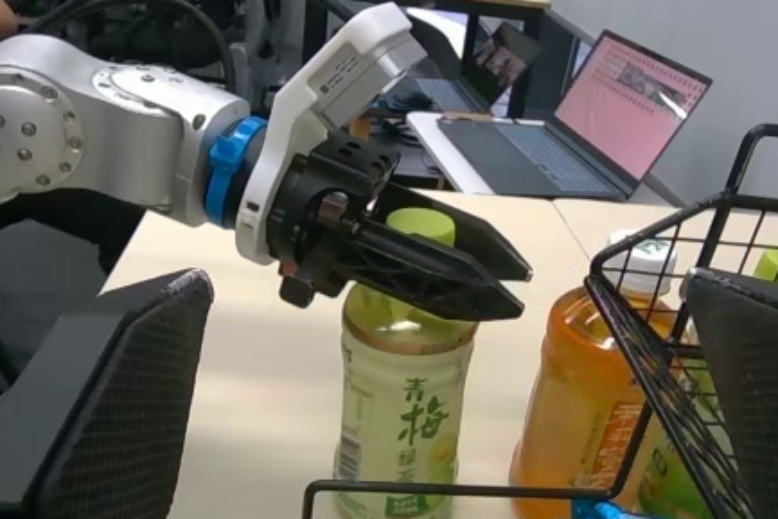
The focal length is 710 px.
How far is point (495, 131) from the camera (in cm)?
128.5
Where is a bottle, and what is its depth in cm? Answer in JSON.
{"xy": [405, 356], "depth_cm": 29.8}
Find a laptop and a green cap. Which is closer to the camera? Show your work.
Laptop: pixel (512, 155), depth ≈ 119.8 cm
Green cap: pixel (414, 221), depth ≈ 29.8 cm
Depths: 29.8 < 119.8
Answer: green cap
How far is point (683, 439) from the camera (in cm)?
19.5
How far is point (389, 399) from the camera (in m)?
0.31
